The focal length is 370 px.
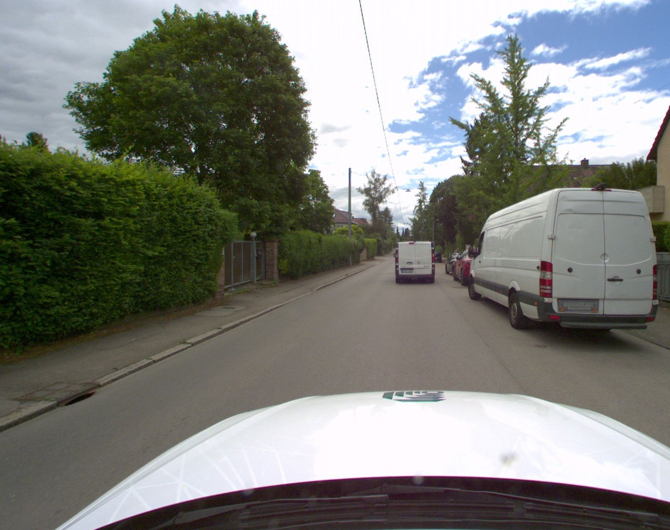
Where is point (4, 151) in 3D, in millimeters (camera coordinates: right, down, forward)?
(-4278, -1514, 5913)

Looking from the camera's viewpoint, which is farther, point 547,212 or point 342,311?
point 342,311

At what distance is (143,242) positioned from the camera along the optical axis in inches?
333

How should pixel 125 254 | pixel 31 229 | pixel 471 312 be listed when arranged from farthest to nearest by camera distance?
pixel 471 312
pixel 125 254
pixel 31 229

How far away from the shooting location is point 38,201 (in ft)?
21.2

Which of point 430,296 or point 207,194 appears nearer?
point 207,194

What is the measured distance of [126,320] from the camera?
8.72 meters

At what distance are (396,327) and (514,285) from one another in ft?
8.15

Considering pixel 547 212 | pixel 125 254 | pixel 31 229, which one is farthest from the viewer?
pixel 125 254

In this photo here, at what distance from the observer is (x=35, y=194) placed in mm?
6617

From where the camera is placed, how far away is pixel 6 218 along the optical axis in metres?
6.32

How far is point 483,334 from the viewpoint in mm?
6423

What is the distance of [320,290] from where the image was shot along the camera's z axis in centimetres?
1560

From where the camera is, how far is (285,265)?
1730 centimetres

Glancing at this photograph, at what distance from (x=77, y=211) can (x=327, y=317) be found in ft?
16.0

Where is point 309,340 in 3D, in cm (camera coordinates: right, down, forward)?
(-37, 127, 669)

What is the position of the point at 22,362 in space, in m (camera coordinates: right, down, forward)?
(-4.16, 1.29, 6.17)

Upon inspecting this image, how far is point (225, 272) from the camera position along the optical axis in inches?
540

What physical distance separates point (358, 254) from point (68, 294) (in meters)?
34.6

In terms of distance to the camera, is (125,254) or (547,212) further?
(125,254)

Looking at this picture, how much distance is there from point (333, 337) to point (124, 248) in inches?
169

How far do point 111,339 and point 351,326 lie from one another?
4.15 m

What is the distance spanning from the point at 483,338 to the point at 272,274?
1184cm
